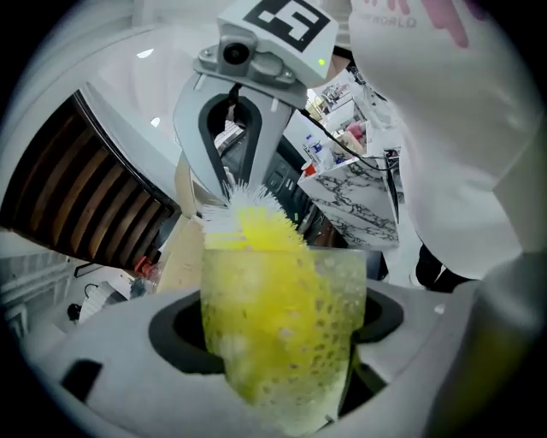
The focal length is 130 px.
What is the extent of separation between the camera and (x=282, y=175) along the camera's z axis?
1183mm

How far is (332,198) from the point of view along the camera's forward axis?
0.735 metres

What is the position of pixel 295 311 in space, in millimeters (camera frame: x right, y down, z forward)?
(9, 48, 56)

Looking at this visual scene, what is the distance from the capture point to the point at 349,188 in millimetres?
619

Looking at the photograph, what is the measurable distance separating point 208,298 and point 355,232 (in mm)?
1028

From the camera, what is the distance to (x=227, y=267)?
0.207 feet

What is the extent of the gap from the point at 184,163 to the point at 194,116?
1.639ft

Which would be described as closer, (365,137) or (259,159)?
(259,159)

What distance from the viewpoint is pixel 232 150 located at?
877 millimetres

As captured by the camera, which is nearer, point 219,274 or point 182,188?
point 219,274

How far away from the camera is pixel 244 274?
6.1 centimetres

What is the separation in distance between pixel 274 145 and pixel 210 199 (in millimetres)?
761

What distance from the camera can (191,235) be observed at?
1.297 ft

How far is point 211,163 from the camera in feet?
0.297

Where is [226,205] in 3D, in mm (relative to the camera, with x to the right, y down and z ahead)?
(-43, -9, 102)

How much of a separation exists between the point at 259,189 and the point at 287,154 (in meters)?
1.280

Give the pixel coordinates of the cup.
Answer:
(286, 329)

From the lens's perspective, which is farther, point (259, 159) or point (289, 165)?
point (289, 165)
